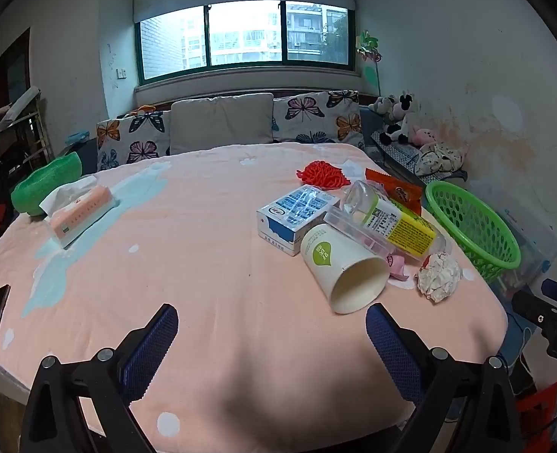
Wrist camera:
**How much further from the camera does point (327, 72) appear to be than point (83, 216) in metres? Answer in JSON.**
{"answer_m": 1.42}

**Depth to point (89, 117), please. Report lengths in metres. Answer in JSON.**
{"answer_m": 1.12}

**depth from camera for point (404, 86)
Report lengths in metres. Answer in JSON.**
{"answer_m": 1.21}

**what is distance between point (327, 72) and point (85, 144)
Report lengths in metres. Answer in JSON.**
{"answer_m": 2.05}

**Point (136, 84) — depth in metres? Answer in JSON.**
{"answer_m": 1.54}

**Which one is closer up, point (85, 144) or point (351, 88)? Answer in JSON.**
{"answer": "point (85, 144)"}

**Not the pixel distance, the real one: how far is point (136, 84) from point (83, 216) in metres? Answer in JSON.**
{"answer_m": 1.98}

